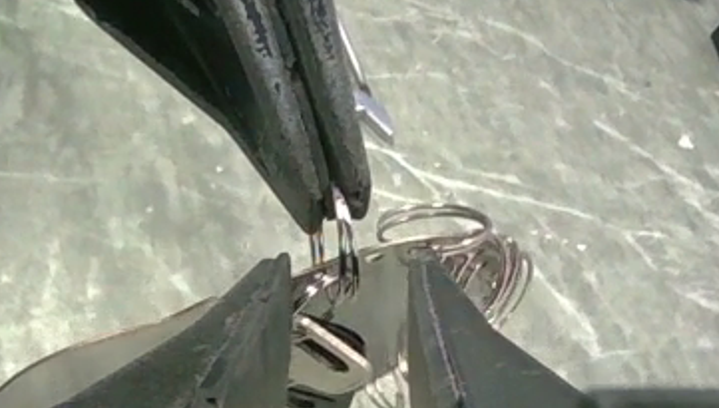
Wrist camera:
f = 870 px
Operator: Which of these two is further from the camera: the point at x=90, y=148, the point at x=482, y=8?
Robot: point at x=482, y=8
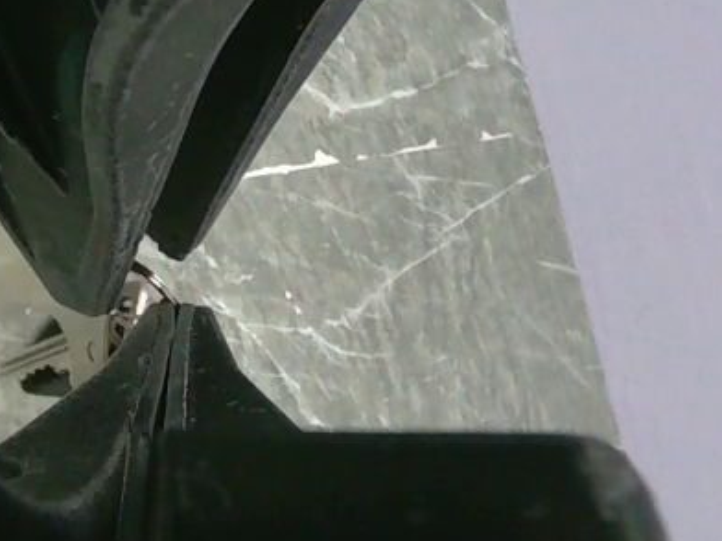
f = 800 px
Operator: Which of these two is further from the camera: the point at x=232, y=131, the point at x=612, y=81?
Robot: point at x=612, y=81
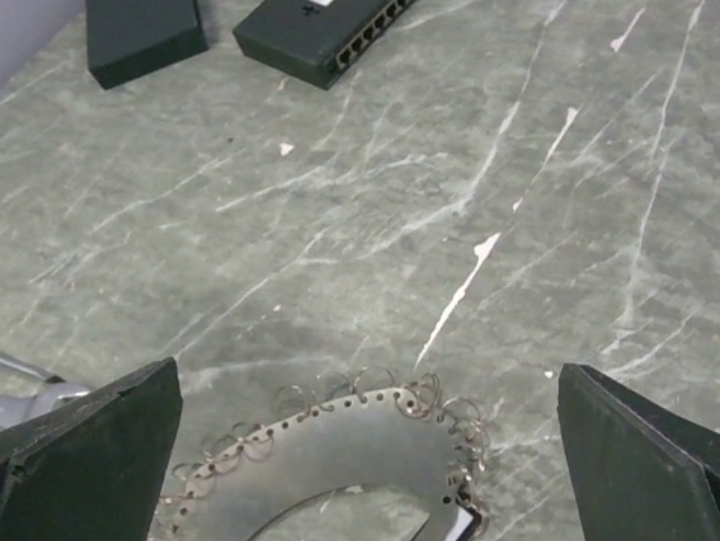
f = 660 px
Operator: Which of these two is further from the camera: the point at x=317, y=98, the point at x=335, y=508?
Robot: point at x=317, y=98
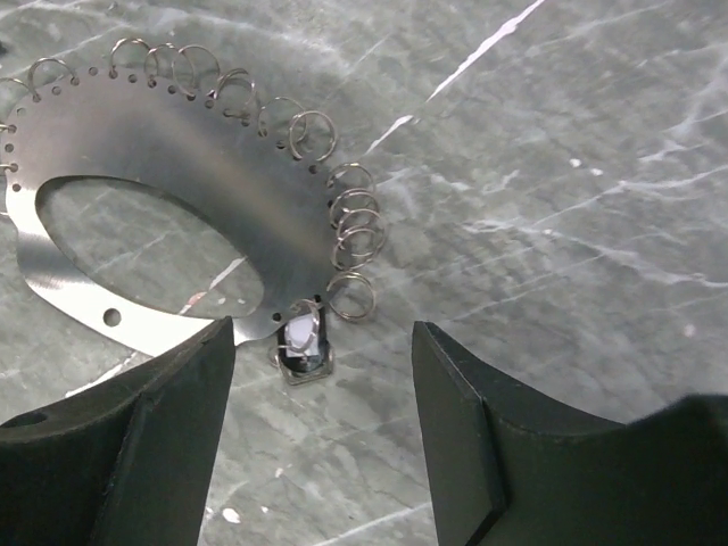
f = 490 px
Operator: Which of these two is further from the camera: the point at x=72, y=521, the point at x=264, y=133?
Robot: point at x=264, y=133
